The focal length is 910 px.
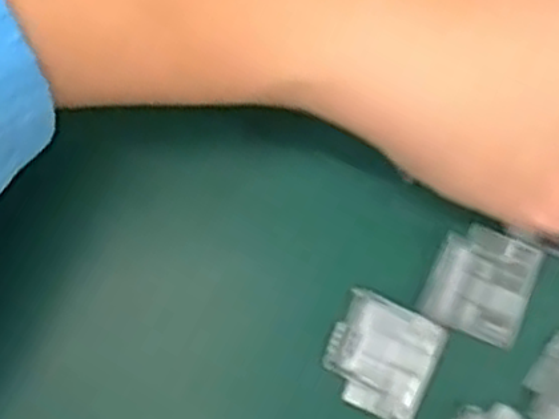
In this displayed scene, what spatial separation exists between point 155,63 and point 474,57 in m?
0.068

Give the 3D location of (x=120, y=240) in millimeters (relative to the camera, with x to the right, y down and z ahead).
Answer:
(-45, 9, 257)

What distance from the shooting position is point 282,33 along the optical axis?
191 millimetres

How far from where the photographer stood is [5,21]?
18.3 centimetres

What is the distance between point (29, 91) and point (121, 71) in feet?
0.064

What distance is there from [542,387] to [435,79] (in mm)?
96

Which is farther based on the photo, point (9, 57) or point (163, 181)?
point (163, 181)

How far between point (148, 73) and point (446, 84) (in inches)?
2.50

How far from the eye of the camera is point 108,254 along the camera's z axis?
0.844ft

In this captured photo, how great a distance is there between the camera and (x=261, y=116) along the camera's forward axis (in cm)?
25.0

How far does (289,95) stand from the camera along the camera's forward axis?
0.652 feet

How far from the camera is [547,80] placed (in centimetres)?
19.5

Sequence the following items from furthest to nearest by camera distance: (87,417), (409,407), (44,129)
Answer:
(87,417), (409,407), (44,129)

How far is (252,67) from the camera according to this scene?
7.62 inches

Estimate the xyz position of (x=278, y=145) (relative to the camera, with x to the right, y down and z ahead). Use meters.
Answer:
(0.000, -0.018, 0.255)

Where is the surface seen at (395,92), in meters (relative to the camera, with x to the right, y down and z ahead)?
(0.025, -0.025, 0.196)

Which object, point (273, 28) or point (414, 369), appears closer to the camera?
point (273, 28)

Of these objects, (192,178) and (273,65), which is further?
(192,178)

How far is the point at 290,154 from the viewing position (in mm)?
256

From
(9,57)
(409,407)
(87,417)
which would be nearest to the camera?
(9,57)

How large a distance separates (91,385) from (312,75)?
0.401ft

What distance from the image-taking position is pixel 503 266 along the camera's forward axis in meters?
0.245
